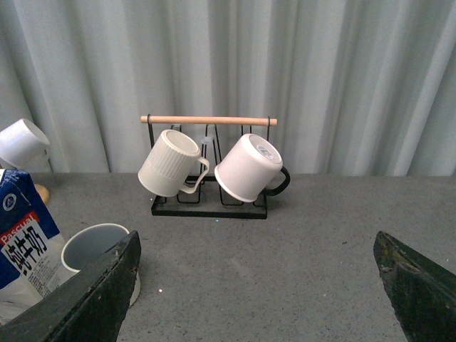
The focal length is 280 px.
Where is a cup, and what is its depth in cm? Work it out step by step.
Pixel: (173, 157)
Endpoints: (159, 194), (192, 139)
Size in pixels = √((192 − 159)² + (194 − 139)²) = 64 px
Real size ≈ 11.5 cm
Depth = focal length × real size ÷ size in pixels = 280 × 11.5 ÷ 64 = 50.3 cm
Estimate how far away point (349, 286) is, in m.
0.417
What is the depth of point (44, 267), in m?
0.319
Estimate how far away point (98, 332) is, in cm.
7.4
